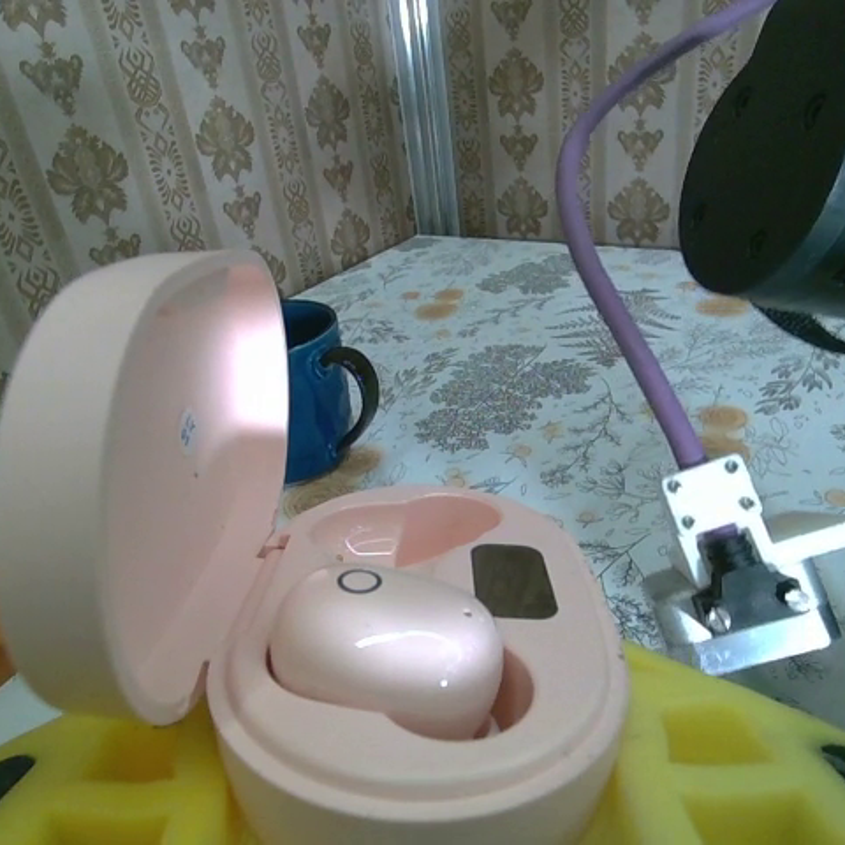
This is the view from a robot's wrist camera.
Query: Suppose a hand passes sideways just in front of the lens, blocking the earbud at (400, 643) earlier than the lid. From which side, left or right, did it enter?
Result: right
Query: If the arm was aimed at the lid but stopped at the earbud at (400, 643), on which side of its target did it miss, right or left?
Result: right
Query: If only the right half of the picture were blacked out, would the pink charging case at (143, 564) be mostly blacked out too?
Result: no
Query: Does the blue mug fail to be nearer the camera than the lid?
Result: yes
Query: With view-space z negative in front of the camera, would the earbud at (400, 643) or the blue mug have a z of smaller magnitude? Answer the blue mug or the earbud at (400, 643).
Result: the earbud
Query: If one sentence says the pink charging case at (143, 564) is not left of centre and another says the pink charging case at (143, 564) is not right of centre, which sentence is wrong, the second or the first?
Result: the first
